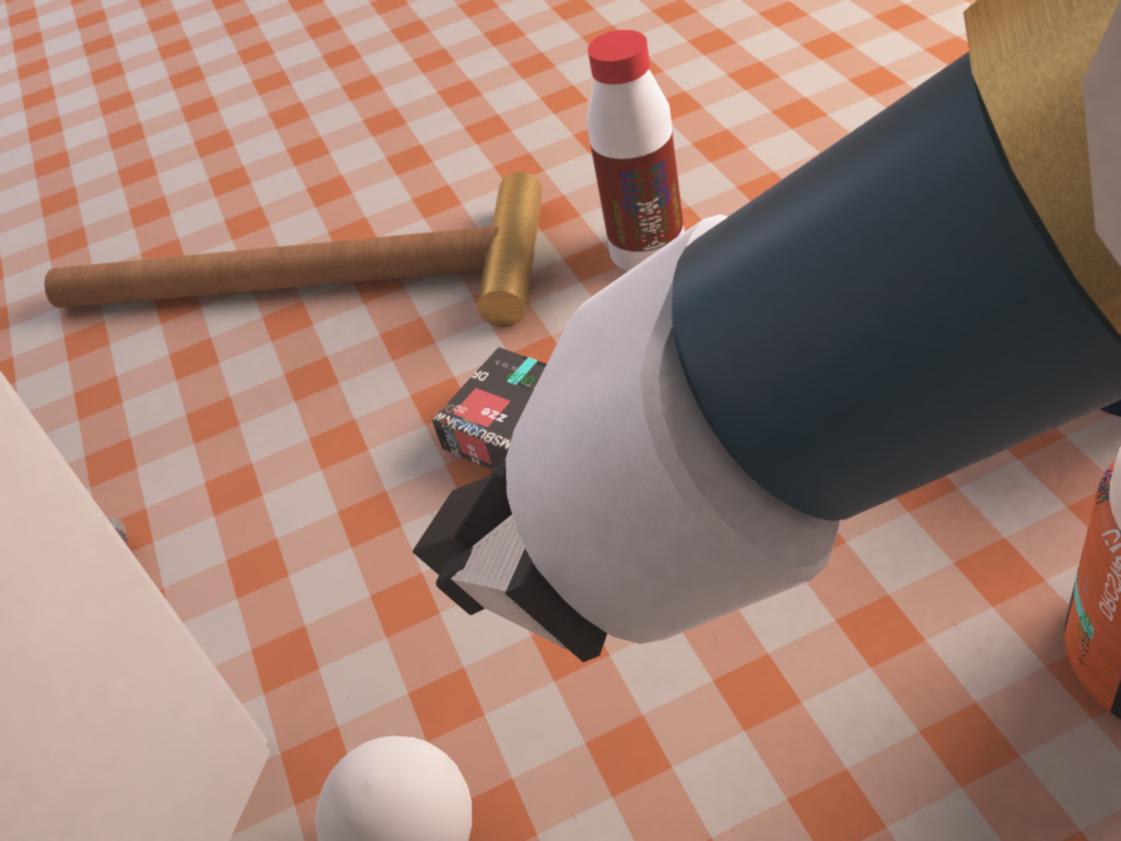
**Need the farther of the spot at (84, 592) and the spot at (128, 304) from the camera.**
the spot at (128, 304)

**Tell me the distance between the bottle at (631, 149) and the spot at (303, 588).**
27.4 cm

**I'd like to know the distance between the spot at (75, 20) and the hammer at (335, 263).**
53.4 cm

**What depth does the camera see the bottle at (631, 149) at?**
59.9 cm

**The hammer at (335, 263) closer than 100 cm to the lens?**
yes

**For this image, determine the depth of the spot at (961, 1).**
79.7 cm

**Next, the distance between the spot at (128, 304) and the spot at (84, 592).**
39.3 cm

